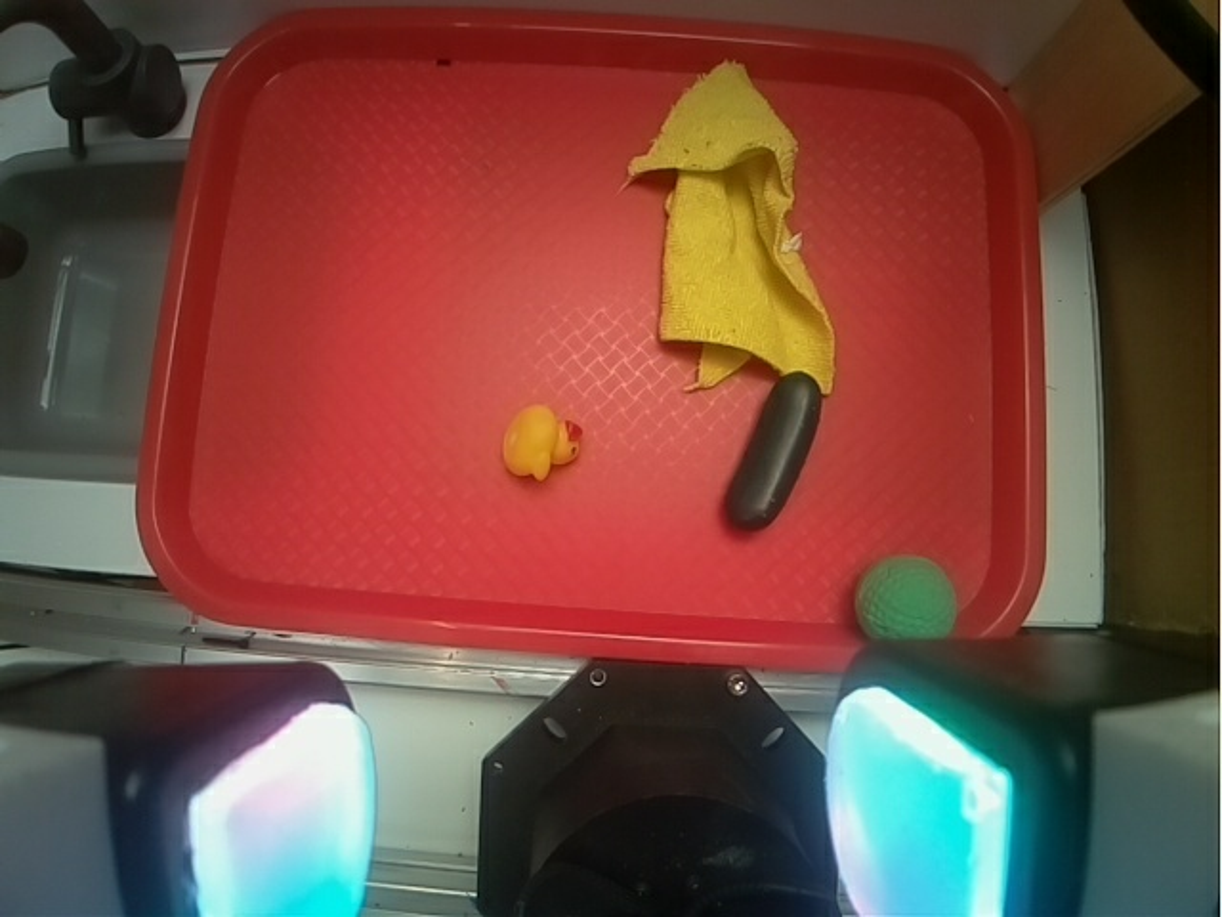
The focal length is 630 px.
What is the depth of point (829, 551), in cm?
28.4
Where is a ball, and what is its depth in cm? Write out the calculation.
Position in the image: (902, 598)
Edges: (854, 597), (955, 597)
Size in pixels = 955 − 854 = 101 px
Physical size ≈ 4.2 cm
Distance = focal length × physical size ÷ size in pixels = 630 × 4.2 ÷ 101 = 26.2 cm
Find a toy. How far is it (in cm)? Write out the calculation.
Position in the image: (541, 444)
Edges: (503, 443), (579, 443)
Size in pixels = 579 − 503 = 76 px
Physical size ≈ 3.3 cm
Distance = focal length × physical size ÷ size in pixels = 630 × 3.3 ÷ 76 = 27.4 cm
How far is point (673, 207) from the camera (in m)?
0.289
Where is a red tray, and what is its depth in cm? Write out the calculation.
Position in the image: (344, 287)
Edges: (164, 306), (1040, 366)
Size in pixels = √((1040 − 164)² + (366 − 306)²) = 878 px
Physical size ≈ 40.5 cm
Distance = focal length × physical size ÷ size in pixels = 630 × 40.5 ÷ 878 = 29.1 cm
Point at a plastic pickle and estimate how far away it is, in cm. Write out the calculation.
Position in the image: (774, 449)
Edges: (742, 530), (808, 377)
Size in pixels = √((808 − 742)² + (530 − 377)²) = 167 px
Physical size ≈ 7.2 cm
Distance = focal length × physical size ÷ size in pixels = 630 × 7.2 ÷ 167 = 27.2 cm
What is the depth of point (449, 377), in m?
0.293
